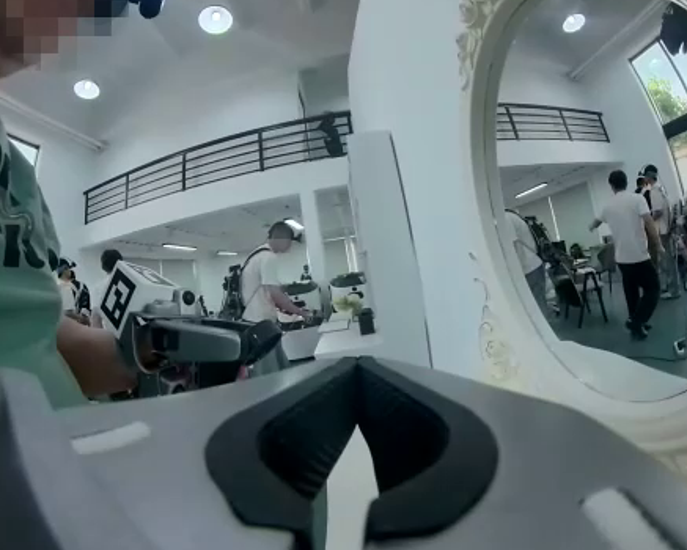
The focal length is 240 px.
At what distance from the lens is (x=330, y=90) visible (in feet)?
10.74

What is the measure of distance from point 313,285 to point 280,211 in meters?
1.67

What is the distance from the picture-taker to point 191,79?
317.9 cm

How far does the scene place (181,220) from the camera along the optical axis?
3.50m

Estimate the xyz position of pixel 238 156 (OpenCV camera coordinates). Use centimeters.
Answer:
(-171.5, -184.0, 333.3)

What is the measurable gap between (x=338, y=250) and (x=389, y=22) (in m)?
3.25

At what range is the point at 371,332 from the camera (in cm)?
140.7

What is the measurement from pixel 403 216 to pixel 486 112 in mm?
820

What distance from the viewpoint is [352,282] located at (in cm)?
247.3

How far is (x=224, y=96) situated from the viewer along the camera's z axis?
3276 millimetres

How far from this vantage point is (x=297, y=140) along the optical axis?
3268 mm

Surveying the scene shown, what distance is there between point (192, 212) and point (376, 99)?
342.6 cm

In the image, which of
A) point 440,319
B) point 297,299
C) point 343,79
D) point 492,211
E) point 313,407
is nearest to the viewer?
point 313,407

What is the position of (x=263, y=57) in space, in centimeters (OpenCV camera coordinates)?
(-150.8, -376.6, 305.4)

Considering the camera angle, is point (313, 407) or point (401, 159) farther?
point (401, 159)

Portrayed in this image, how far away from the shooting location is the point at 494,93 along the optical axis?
31.1 cm

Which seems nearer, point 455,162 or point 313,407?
point 313,407

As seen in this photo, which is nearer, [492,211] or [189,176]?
[492,211]

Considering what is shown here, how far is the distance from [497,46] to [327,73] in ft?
14.27

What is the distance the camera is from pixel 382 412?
0.295 feet

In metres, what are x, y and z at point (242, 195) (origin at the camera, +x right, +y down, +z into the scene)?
(-1.528, -1.155, 3.300)

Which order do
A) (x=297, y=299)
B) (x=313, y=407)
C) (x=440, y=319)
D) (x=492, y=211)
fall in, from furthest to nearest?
(x=297, y=299) → (x=440, y=319) → (x=492, y=211) → (x=313, y=407)

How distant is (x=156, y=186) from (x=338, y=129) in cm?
338.0
